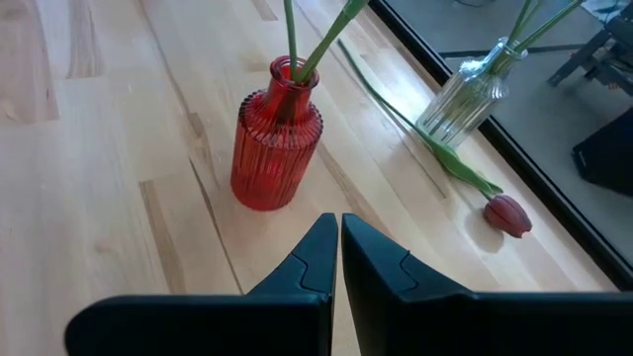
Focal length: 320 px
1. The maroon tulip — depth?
approximately 31.8 centimeters
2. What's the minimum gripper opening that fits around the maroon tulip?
approximately 3.0 centimeters
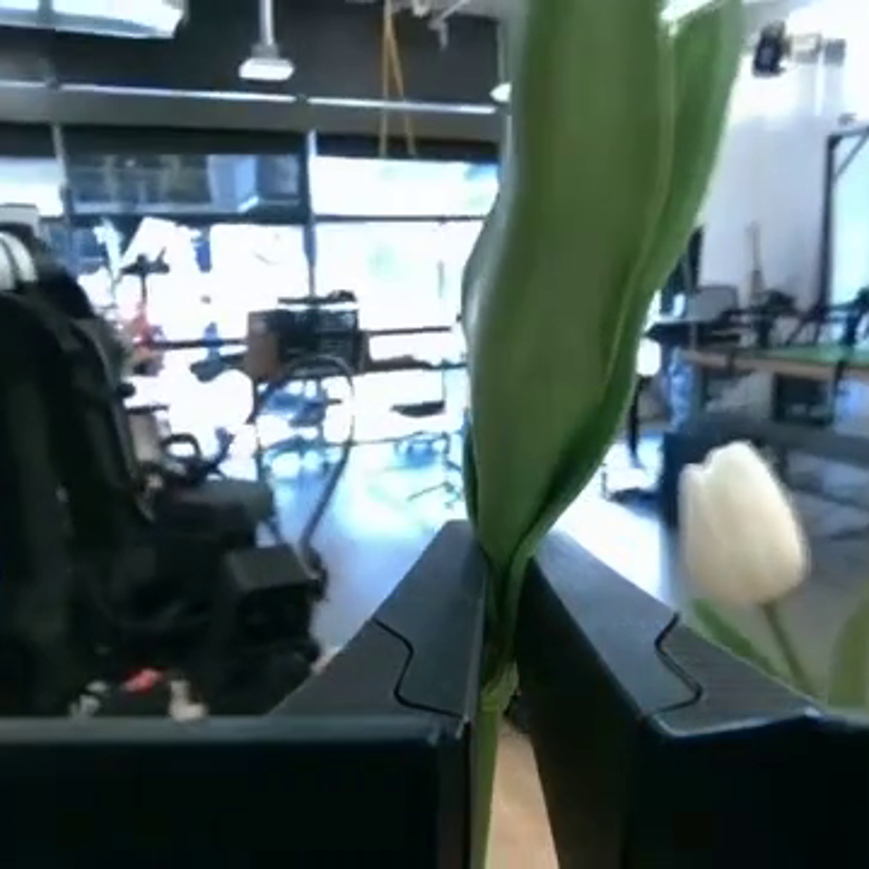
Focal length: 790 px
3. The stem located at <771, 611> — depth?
approximately 23.3 centimeters
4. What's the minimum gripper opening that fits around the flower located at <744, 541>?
approximately 3.2 centimeters
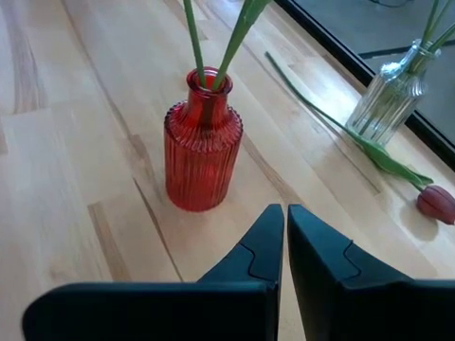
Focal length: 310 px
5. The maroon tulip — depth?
approximately 32.1 centimeters
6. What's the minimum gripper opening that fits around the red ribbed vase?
approximately 5.6 centimeters
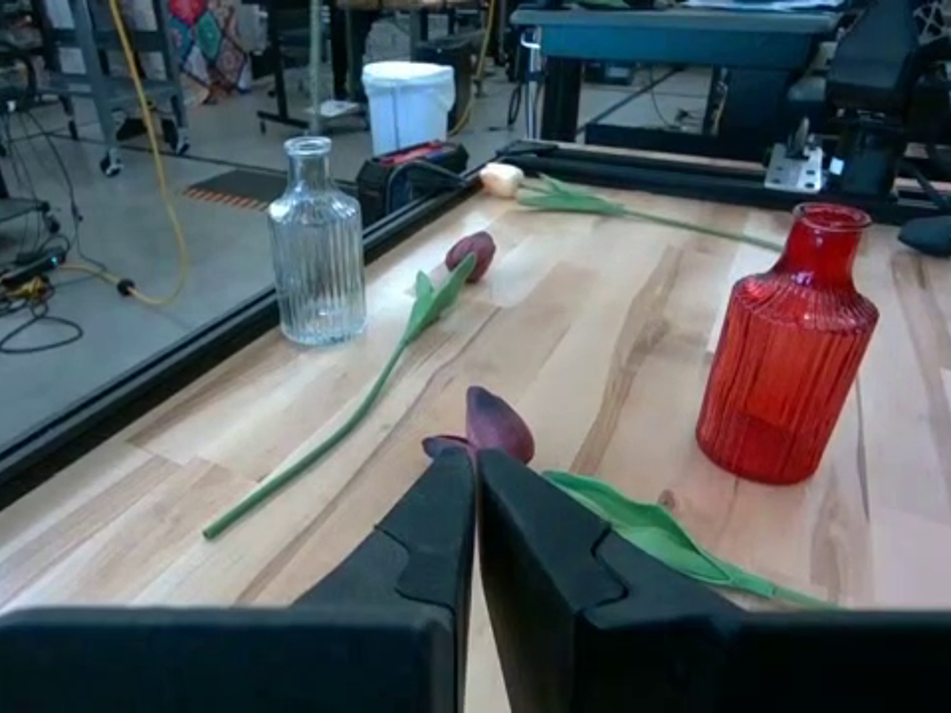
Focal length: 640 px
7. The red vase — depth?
approximately 27.5 centimeters
